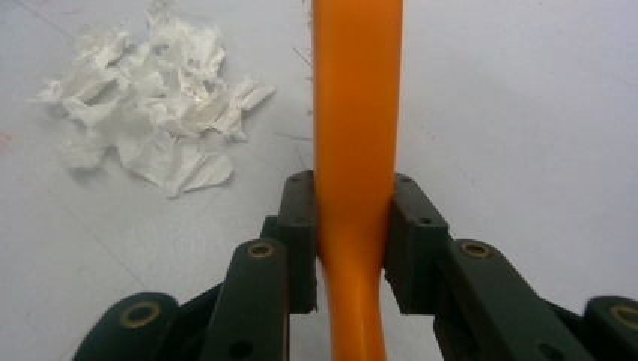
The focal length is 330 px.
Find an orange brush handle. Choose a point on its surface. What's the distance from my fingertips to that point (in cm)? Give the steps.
Where the fingertips would meet: pixel (344, 199), depth ~ 11.2 cm
Orange brush handle: pixel (357, 26), depth ~ 7.9 cm
Ahead = object depth - fingertip depth = 7.9 - 11.2 = -3.3 cm
Right of the fingertips ~ 0.1 cm
Down from the fingertips ~ -4.4 cm
Distance = sqrt(ahead**2 + right**2 + down**2) = sqrt((-3.3)**2 + 0.1**2 + (-4.4)**2) = 5.5 cm
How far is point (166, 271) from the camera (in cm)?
16.9
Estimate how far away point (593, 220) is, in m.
0.164
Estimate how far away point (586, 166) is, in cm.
17.9
